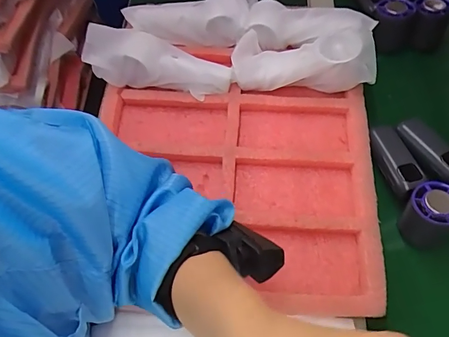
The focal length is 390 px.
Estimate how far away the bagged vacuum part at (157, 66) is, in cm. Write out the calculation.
Edges: (82, 50), (232, 75)
Actual size ~ 20.1 cm
Size in the image = sqrt((232 - 82)**2 + (75 - 50)**2) = 152 px
Depth = focal length * actual size / size in the image = 390 * 20.1 / 152 = 51.6 cm
